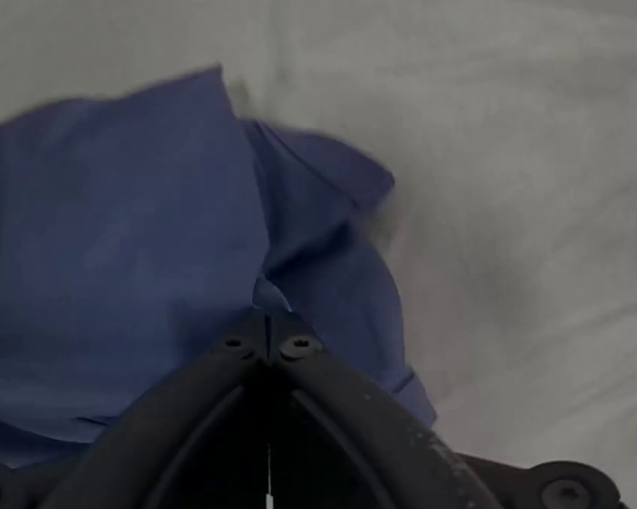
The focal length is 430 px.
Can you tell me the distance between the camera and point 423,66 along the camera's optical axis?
202mm

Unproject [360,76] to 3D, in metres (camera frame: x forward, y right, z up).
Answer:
(0.204, 0.022, 0.088)

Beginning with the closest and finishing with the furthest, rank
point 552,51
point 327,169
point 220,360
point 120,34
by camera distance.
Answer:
1. point 220,360
2. point 327,169
3. point 552,51
4. point 120,34

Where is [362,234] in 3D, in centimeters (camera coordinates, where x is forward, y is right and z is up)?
(16.9, 1.7, 0.8)

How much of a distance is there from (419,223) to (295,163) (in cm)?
5.7

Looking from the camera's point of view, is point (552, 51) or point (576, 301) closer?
point (576, 301)

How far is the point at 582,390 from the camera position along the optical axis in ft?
0.498

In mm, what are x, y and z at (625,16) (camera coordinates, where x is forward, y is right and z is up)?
(197, 199, 130)

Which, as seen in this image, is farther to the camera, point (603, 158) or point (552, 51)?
point (552, 51)

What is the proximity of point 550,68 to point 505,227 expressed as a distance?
97mm

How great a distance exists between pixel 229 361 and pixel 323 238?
8.0 cm

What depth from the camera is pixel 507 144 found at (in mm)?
184

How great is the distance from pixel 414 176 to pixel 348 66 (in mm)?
72

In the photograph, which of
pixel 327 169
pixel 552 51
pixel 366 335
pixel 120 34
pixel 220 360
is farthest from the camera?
pixel 120 34

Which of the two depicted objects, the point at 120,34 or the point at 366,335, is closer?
the point at 366,335

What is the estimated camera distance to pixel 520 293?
0.540 ft

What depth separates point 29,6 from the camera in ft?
0.830

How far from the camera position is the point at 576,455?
0.146 metres

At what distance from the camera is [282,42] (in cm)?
21.7

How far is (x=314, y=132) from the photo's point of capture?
0.639ft

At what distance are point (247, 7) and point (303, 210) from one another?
0.495 ft

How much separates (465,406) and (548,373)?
35 mm

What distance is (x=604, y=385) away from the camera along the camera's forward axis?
0.494ft
